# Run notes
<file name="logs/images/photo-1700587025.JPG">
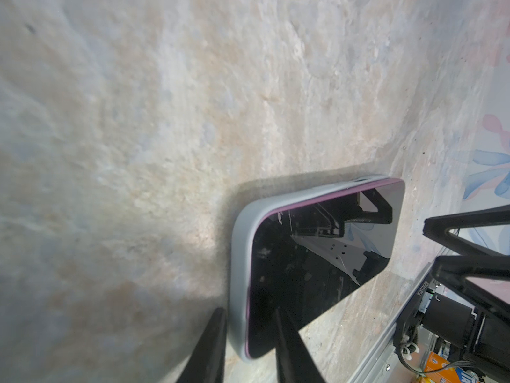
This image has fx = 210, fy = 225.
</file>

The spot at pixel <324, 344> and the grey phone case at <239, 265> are 5.5 inches apart.
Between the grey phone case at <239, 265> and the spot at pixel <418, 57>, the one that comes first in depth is the grey phone case at <239, 265>.
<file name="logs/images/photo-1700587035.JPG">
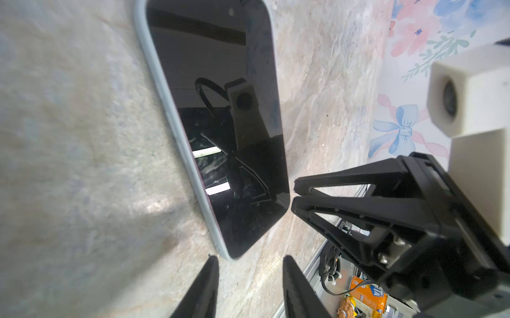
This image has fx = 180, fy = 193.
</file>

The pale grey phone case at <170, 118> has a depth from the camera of 3.4 inches.
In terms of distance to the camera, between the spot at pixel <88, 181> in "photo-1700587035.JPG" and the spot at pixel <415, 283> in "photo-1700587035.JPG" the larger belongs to the spot at pixel <415, 283> in "photo-1700587035.JPG".
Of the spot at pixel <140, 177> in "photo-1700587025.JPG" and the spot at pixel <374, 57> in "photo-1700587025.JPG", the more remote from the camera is the spot at pixel <374, 57> in "photo-1700587025.JPG".
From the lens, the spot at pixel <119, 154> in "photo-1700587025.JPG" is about 2.3 inches away.
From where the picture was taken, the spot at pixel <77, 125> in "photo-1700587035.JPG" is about 2.5 inches away.
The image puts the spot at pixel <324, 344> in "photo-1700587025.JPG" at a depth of 6.8 inches.
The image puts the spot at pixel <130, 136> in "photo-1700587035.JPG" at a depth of 3.0 inches.
